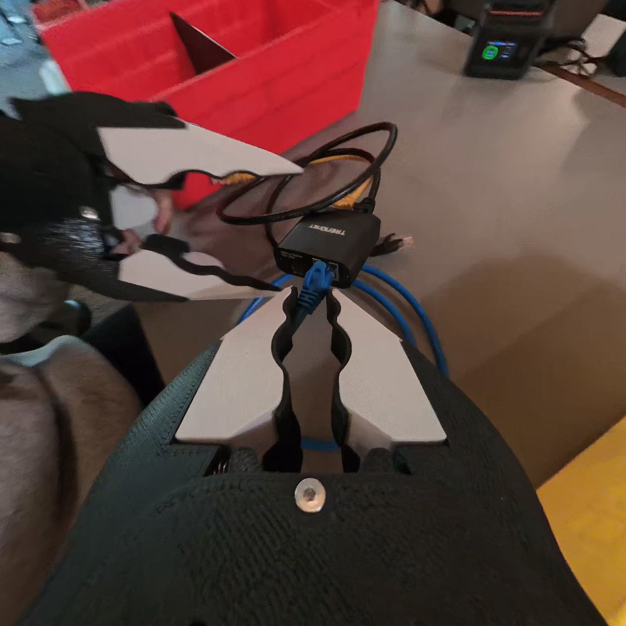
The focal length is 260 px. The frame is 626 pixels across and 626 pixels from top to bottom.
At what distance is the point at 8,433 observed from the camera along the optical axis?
19.1cm

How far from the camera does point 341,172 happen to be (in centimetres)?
29.9

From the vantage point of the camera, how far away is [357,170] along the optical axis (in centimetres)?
29.8

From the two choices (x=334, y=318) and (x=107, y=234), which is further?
(x=107, y=234)

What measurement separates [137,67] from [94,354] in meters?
0.35

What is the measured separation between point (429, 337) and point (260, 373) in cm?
16.7

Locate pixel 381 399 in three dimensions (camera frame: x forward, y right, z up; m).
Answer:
(0.073, 0.019, -0.024)

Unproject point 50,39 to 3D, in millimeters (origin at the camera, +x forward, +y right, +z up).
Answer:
(275, -275, 287)

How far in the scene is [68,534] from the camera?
0.19 meters

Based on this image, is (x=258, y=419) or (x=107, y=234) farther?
(x=107, y=234)

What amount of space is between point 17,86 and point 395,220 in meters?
3.02

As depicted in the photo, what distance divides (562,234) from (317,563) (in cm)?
32.7

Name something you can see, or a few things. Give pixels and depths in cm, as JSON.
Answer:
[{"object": "grey table", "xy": [491, 203], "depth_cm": 26.6}, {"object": "yellow bin", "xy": [592, 491], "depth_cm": 13.1}, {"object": "red bin", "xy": [237, 67], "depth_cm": 22.1}, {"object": "lit green screen", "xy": [501, 51], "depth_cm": 32.2}, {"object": "small black switch", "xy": [330, 245], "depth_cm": 15.4}, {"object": "blue ethernet plug", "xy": [316, 281], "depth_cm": 14.2}]

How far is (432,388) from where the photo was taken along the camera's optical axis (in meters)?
0.08

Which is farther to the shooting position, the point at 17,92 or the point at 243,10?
the point at 17,92

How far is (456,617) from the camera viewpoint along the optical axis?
37 mm

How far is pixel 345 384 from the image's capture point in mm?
78

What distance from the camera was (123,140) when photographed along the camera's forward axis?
130 mm
